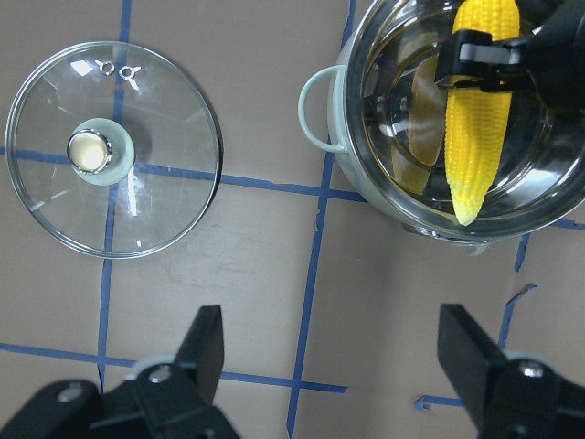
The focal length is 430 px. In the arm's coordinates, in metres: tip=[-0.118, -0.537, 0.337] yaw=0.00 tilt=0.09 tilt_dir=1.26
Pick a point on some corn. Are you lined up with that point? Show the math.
Corn: pixel (476, 123)
Where the gripper would land: (309, 216)
Offset right in the image ≈ 0.126 m
Offset up in the image ≈ 0.087 m
Image right, in the arm's axes = (cos(yaw), sin(yaw)) = (cos(0.00), sin(0.00)) = (1.000, 0.000)
Image up, in the arm's axes = (-sin(yaw), cos(yaw)) = (0.000, 1.000)
Move = offset right × image right + offset up × image up = 0.126 × (1.000, 0.000) + 0.087 × (0.000, 1.000) = (0.126, 0.087) m
New position = tip + move = (-0.118, -0.537) + (0.126, 0.087) = (0.008, -0.450) m
Distance to move = √(0.126² + 0.087²) = 0.153 m
Lined up (within 0.02 m)? 0.153 ≥ 0.02, so no
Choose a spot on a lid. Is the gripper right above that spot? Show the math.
Lid: pixel (114, 139)
Where the gripper would land: (309, 216)
Offset right in the image ≈ -0.196 m
Offset up in the image ≈ 0.087 m
Image right, in the arm's axes = (cos(yaw), sin(yaw)) = (cos(0.00), sin(0.00)) = (1.000, 0.000)
Image up, in the arm's axes = (-sin(yaw), cos(yaw)) = (0.000, 1.000)
Move = offset right × image right + offset up × image up = -0.196 × (1.000, 0.000) + 0.087 × (0.000, 1.000) = (-0.196, 0.087) m
New position = tip + move = (-0.118, -0.537) + (-0.196, 0.087) = (-0.314, -0.450) m
Distance to move = √((-0.196)² + 0.087²) = 0.214 m
Lined up (within 0.02 m)? 0.214 ≥ 0.02, so no
